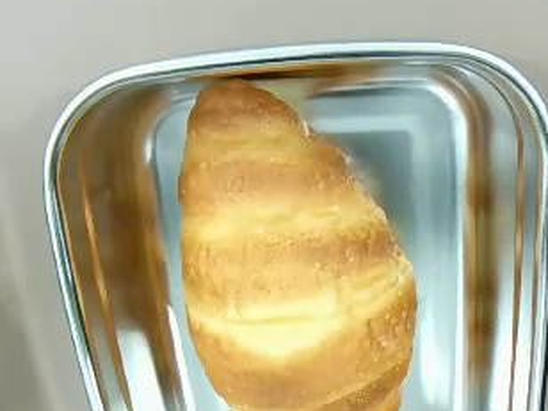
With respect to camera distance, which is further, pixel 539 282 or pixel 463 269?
pixel 463 269

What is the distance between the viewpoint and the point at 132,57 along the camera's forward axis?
0.203 metres

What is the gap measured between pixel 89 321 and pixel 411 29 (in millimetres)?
128

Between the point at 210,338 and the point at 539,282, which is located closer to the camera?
the point at 539,282

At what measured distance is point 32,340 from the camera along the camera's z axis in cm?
23.3

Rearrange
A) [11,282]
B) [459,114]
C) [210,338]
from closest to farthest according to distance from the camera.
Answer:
[210,338]
[459,114]
[11,282]

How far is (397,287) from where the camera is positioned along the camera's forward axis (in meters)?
0.174

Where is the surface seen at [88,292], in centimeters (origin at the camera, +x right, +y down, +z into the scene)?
(-5.2, 2.3, 17.2)

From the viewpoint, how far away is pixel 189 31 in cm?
19.9

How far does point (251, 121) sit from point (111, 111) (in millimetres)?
38

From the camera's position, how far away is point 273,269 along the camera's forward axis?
0.550ft

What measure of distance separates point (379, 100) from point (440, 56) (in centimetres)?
5.5

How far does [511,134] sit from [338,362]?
0.077 metres

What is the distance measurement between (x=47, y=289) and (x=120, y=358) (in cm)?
5.9

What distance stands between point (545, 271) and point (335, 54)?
0.073 metres

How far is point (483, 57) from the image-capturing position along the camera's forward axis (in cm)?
14.0

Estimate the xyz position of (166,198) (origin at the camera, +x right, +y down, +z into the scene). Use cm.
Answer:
(-3.6, -0.3, 21.3)

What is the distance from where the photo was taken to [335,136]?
20.2 cm

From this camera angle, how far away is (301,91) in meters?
0.195

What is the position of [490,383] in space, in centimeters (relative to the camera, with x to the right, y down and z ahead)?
(7.0, 5.7, 19.5)

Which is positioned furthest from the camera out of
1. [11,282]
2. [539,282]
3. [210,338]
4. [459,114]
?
[11,282]

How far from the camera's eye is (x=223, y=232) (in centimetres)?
17.0
